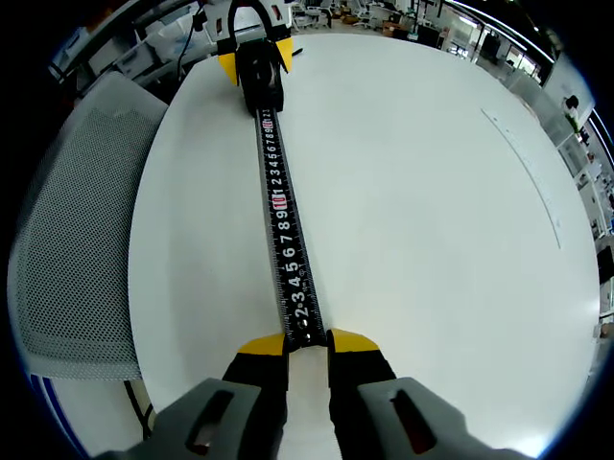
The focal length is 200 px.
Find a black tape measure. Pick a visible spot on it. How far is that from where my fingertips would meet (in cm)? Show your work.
Where the fingertips would meet: at (315, 330), depth ≈ 12.5 cm
Black tape measure: at (297, 299), depth ≈ 12.1 cm
Ahead = object depth - fingertip depth = 12.1 - 12.5 = -0.4 cm
Right of the fingertips ≈ -1.1 cm
Down from the fingertips ≈ -2.3 cm
Total distance = √(ahead² + right² + down²) = √((-0.4)² + (-1.1)² + (-2.3)²) = 2.6 cm
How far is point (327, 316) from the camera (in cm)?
13.0
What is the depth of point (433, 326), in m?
0.122
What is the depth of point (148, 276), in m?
0.144
